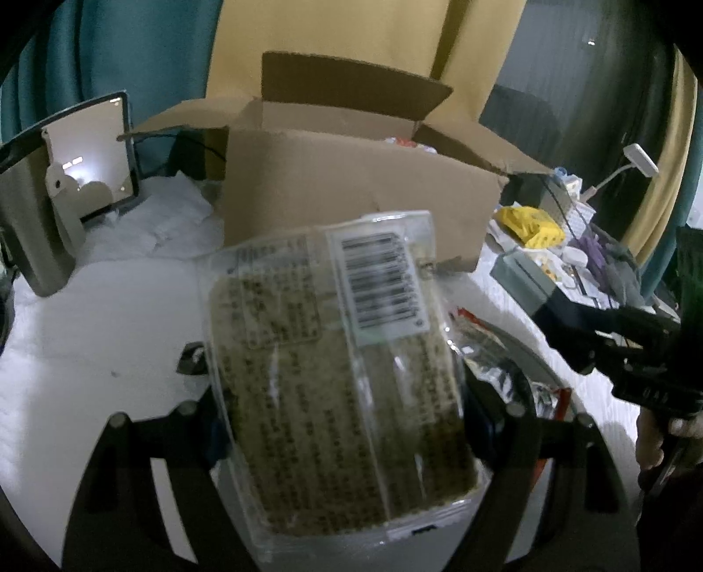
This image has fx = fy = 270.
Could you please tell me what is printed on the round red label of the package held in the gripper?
The label is white and rectangular, with a barcode.

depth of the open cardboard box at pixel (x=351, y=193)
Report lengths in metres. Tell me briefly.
I'd estimate 0.200 metres.

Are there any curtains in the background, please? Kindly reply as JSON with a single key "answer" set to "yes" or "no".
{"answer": "yes"}

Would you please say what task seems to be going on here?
A gripper seems to be moving a clear plastic-wrapped package, perhaps packing it into or unpacking it from the cardboard box.

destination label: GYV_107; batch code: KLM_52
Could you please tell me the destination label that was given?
The destination label given is GYV_107.

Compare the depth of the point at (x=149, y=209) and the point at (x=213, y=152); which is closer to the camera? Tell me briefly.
Going with the point at (x=149, y=209).

